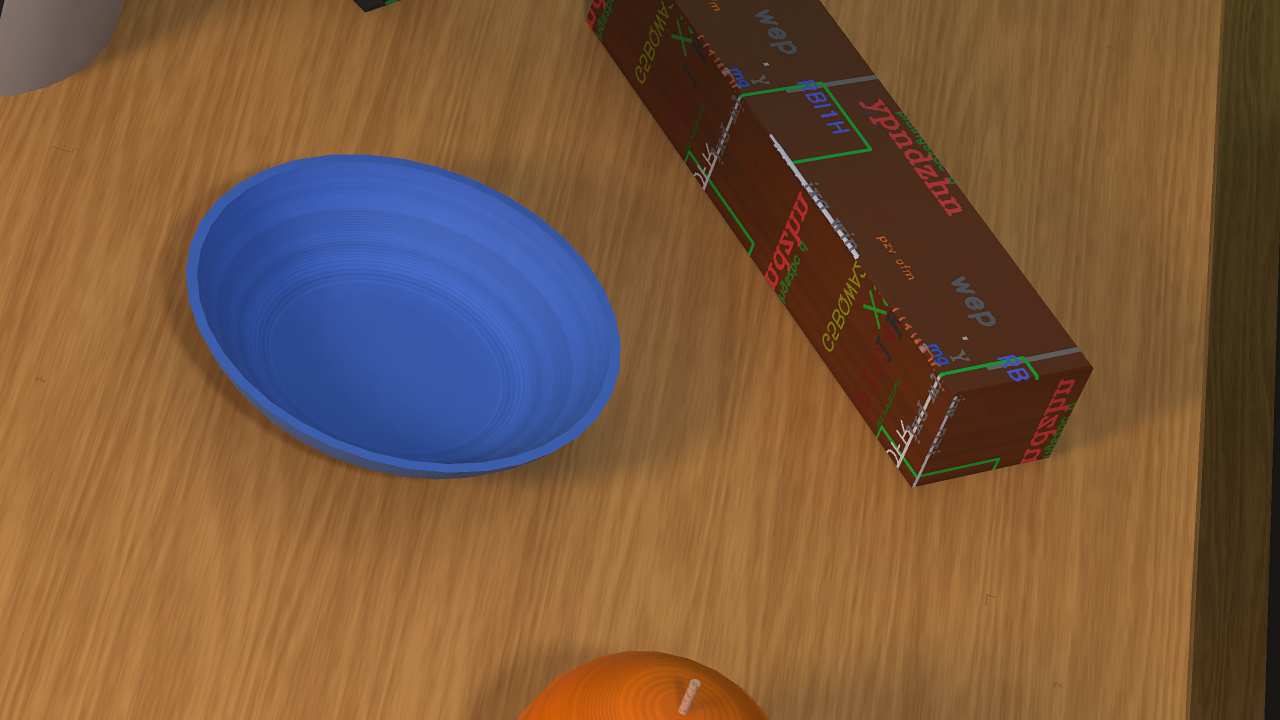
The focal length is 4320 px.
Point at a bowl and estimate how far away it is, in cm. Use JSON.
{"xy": [402, 316], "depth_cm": 117.7}
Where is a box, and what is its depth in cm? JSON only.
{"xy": [854, 228], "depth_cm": 120.3}
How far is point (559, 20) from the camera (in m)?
1.293
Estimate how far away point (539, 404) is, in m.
1.159
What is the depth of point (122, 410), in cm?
112.7
